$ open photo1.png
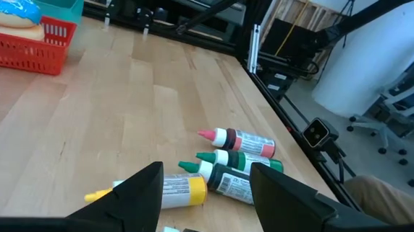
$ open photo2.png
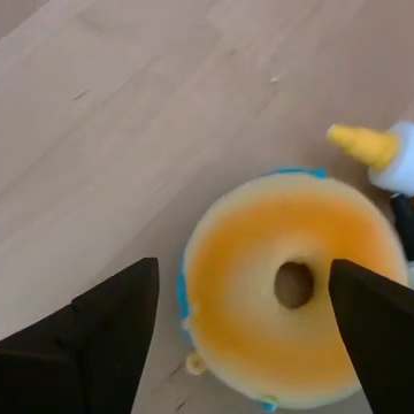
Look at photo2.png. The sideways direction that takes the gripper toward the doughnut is right.
